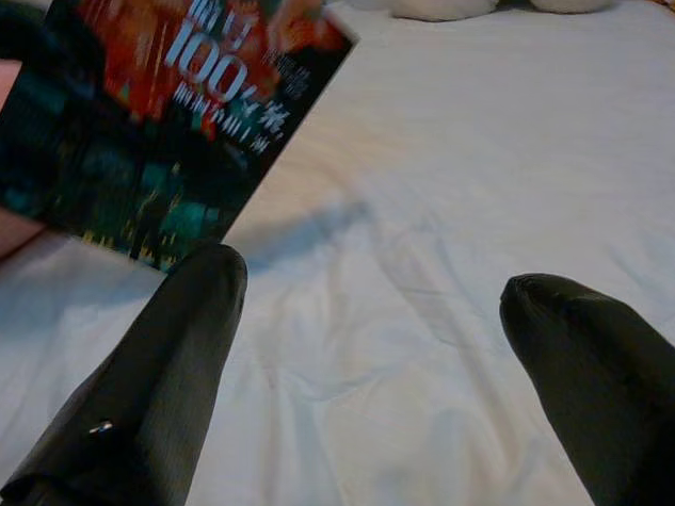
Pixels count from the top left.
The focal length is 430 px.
(1) Along the viewing direction, how far away is the surface at (x=615, y=352) in mm?
Solution: About 67 mm.
(2) Give me the range from the camera to the surface at (x=365, y=365). I need it in mm.
Solution: About 254 mm.
(3) Does the camera see the surface at (x=135, y=30) from a shorter distance than the surface at (x=505, y=299)? Write 1 for yes and 0 for no.
Solution: 0
